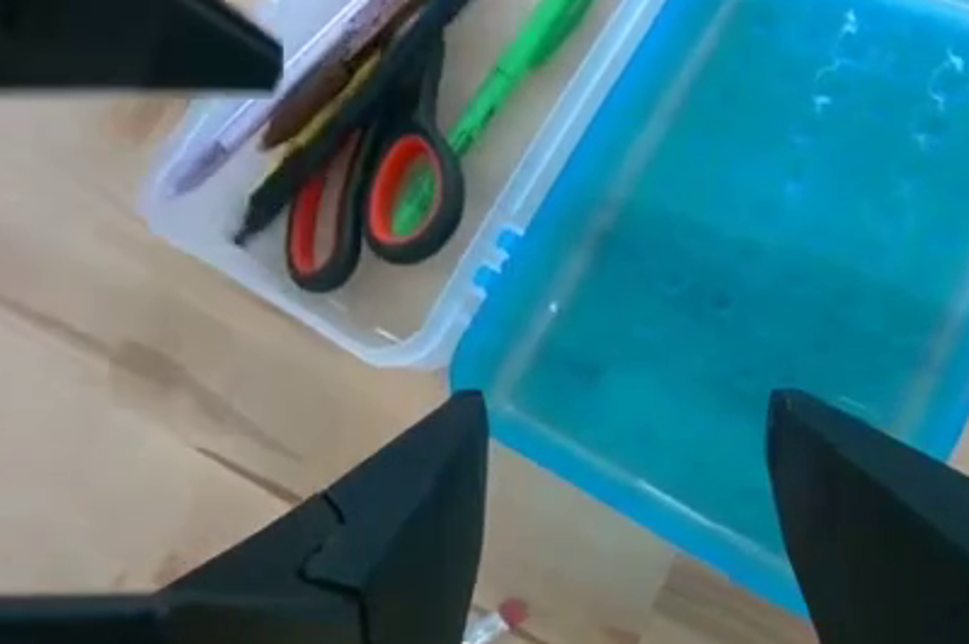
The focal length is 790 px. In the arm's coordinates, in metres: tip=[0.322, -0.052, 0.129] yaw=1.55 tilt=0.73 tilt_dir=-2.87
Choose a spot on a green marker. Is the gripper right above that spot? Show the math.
Green marker: pixel (524, 35)
Going straight down, the gripper lands at: (726, 515)
Gap right in the image ~ -0.063 m
Gap up in the image ~ 0.173 m
Image right, in the arm's axes = (cos(yaw), sin(yaw)) = (cos(1.55), sin(1.55)) = (0.021, 1.000)
Image up, in the arm's axes = (-sin(yaw), cos(yaw)) = (-1.000, 0.021)
Move = gap right * image right + gap up * image up = -0.063 * (0.021, 1.000) + 0.173 * (-1.000, 0.021) = (-0.174, -0.059) m
New position = tip + move = (0.322, -0.052) + (-0.174, -0.059) = (0.148, -0.111) m
Distance to move = sqrt((-0.174)**2 + (-0.059)**2) = 0.184 m
Lined up (within 0.02 m)? 0.184 >= 0.02, so no
